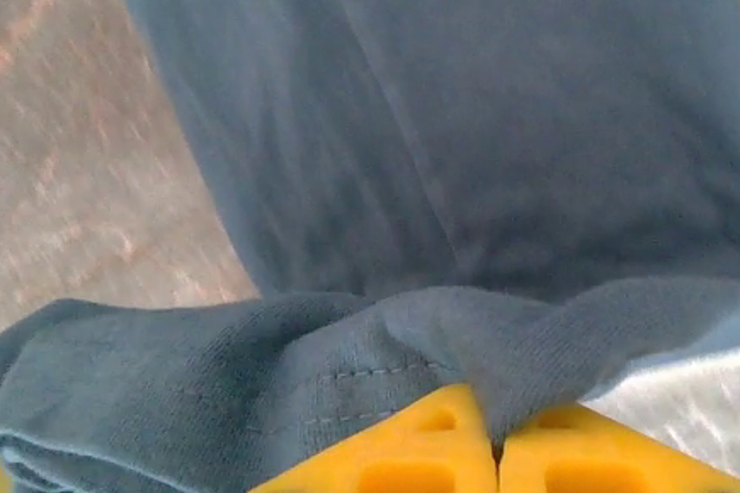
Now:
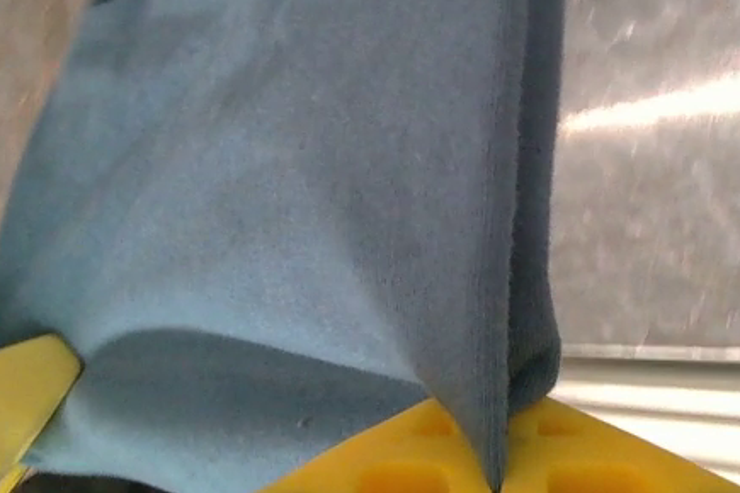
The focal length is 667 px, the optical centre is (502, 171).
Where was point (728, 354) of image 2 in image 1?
out of view
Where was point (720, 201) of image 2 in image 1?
out of view
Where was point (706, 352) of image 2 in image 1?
out of view
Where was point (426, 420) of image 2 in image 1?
on the gripper
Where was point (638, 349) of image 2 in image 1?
out of view
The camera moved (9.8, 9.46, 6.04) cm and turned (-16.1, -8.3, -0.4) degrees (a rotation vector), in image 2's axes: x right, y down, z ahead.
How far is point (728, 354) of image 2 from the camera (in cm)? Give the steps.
Match in image 1: out of view, so can't triangulate
Estimated depth: about 23.8 cm
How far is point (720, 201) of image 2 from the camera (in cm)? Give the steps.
Match in image 1: out of view, so can't triangulate
Estimated depth: about 20.5 cm
